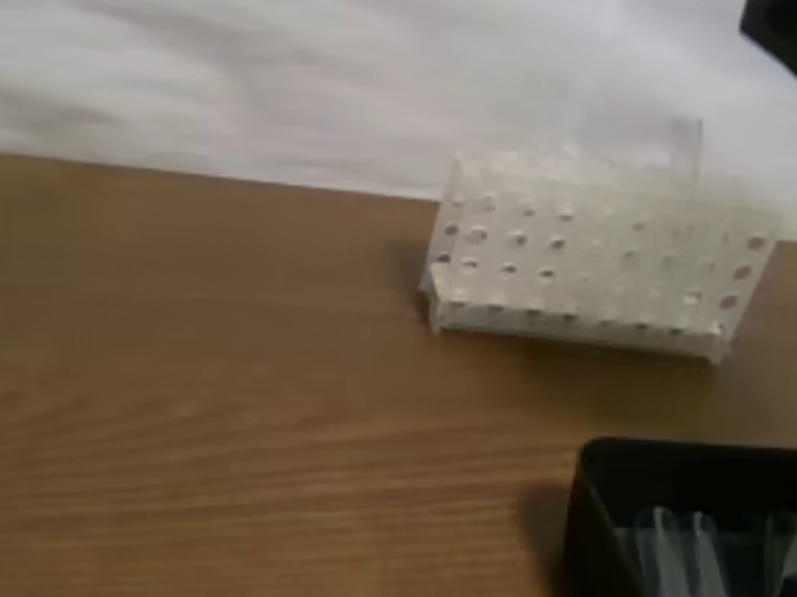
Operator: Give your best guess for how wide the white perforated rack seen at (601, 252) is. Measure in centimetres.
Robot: 10.3cm
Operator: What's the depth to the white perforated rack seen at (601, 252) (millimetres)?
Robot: 491mm
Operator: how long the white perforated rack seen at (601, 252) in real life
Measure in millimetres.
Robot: 188mm
